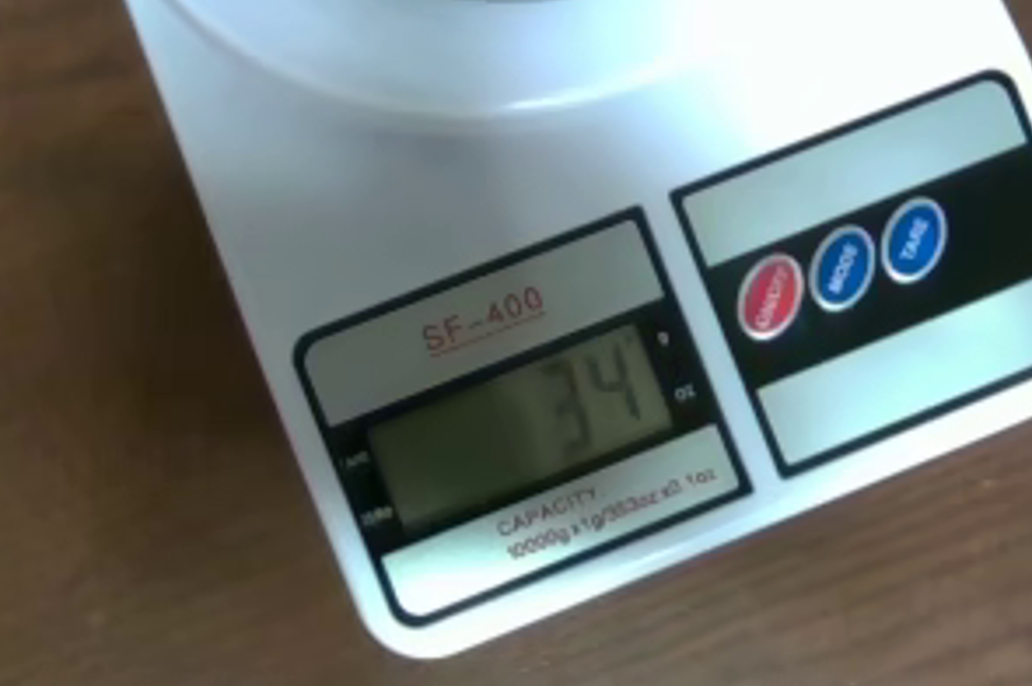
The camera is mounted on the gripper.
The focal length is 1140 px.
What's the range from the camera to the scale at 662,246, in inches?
That's 8.1 in.
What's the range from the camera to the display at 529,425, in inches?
That's 8.0 in.
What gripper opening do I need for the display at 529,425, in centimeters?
Just about 2.1 cm.
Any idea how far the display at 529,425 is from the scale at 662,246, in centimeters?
Around 4.0 cm, point to point.
